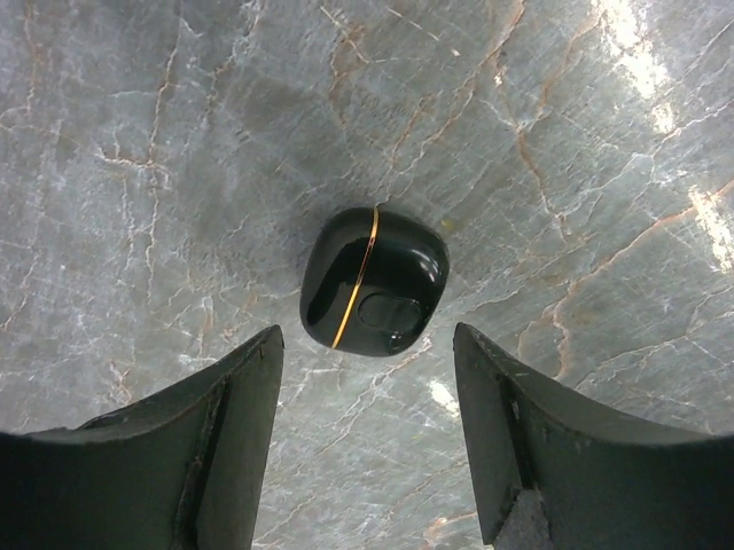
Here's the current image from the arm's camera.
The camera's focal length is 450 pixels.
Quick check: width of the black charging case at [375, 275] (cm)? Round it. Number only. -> 4
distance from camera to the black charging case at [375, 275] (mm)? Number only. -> 136
